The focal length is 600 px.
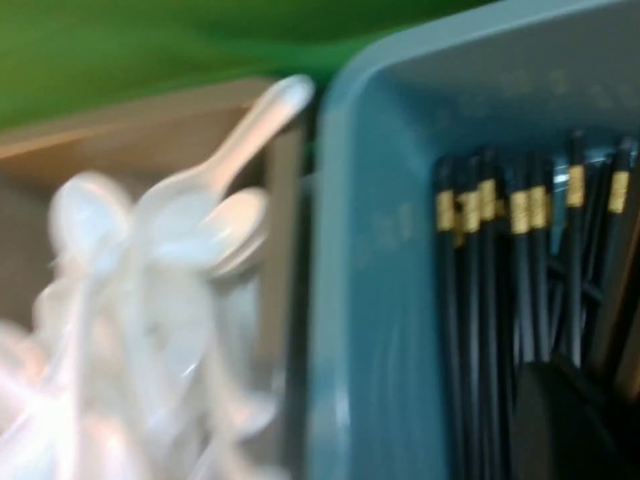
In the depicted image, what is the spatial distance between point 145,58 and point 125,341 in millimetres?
142

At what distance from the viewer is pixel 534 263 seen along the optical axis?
10.55 inches

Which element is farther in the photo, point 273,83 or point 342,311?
point 273,83

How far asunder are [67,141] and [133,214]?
62mm

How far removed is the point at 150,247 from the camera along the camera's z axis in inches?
11.99

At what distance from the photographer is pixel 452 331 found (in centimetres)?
28.0

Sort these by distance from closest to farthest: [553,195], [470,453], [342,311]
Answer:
[470,453] < [342,311] < [553,195]

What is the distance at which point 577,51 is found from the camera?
0.249m

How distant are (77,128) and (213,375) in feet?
0.563

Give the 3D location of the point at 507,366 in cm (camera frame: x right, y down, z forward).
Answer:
(8.2, 5.6, 26.2)

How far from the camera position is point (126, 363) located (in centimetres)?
27.1

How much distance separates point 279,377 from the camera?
23.1 centimetres

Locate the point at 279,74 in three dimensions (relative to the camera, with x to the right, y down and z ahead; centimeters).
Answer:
(-2.0, -8.4, 31.0)

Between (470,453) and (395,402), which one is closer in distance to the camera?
(470,453)

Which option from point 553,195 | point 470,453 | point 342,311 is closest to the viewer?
point 470,453

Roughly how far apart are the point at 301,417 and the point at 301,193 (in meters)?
0.095

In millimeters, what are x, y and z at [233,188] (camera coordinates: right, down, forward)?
(-43, -26, 306)

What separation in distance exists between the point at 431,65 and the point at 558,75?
56mm

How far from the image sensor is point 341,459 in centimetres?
21.6

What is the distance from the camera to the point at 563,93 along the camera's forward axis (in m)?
0.269

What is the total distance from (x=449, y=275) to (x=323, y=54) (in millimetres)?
120

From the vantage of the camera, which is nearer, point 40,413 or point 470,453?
point 470,453

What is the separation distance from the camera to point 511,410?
9.99 inches
